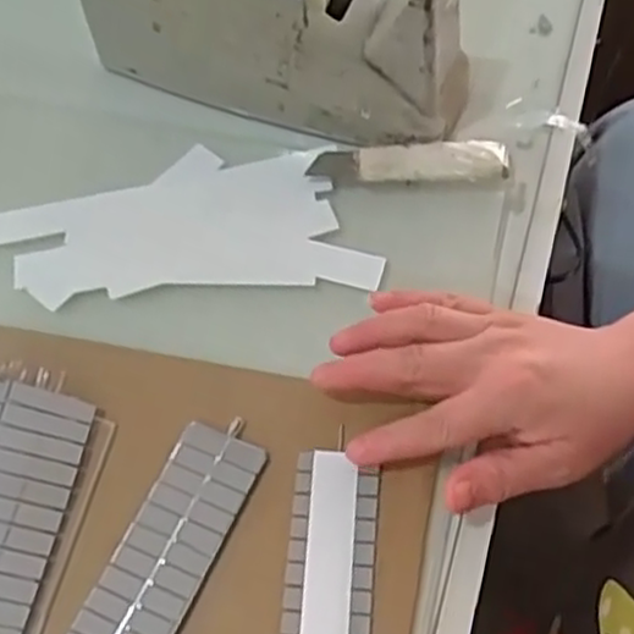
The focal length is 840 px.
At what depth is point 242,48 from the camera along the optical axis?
1.528ft

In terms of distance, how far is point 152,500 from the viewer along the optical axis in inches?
15.30

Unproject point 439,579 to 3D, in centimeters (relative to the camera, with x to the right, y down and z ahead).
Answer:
(5.6, 12.0, 37.5)

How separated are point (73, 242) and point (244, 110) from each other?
12.6 centimetres

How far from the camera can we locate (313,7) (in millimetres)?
450

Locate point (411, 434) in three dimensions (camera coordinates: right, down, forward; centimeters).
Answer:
(4.2, 5.3, 37.4)

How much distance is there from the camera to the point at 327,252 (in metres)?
0.451

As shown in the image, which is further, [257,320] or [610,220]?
[610,220]

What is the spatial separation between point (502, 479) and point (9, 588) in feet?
0.725

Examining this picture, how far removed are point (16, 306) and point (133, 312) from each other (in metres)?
0.061

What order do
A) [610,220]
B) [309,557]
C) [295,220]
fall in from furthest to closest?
[610,220], [295,220], [309,557]

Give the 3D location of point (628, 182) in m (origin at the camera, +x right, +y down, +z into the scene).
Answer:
(0.206, -0.088, 0.552)

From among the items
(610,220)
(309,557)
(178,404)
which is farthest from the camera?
(610,220)

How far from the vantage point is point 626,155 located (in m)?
0.553

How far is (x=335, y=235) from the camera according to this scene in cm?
46.2

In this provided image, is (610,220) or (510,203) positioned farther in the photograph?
(610,220)

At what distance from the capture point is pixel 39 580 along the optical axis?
37.4cm

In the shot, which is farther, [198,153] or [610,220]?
[610,220]

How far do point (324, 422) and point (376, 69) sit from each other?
19.0cm

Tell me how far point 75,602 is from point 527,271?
28.0cm

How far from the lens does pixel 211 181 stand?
47.7cm

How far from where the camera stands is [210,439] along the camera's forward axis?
0.401 meters

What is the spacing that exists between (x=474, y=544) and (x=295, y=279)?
0.163 metres
